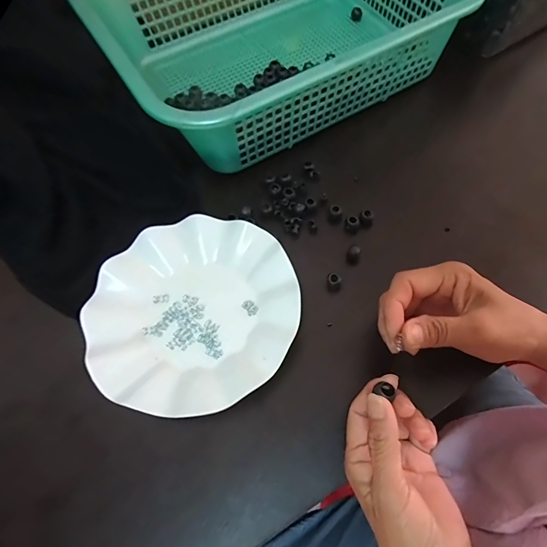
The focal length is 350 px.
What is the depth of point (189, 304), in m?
0.304
